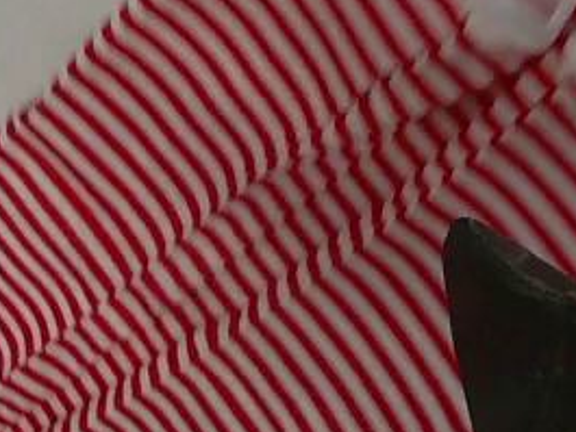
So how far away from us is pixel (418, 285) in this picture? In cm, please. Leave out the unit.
27.2

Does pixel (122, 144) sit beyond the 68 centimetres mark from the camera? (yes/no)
no

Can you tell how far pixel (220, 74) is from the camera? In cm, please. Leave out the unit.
27.6

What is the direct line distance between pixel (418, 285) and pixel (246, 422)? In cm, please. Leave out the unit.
8.0

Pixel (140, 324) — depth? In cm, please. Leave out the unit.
30.6

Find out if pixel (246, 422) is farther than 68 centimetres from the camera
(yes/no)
no

